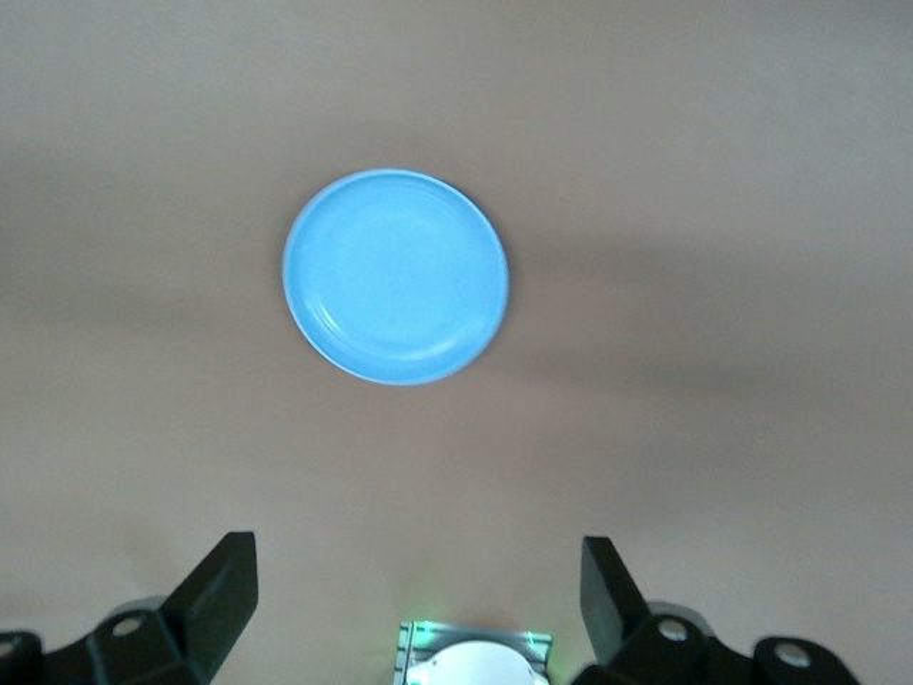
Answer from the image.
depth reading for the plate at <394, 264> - 506 mm
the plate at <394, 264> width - 201 mm
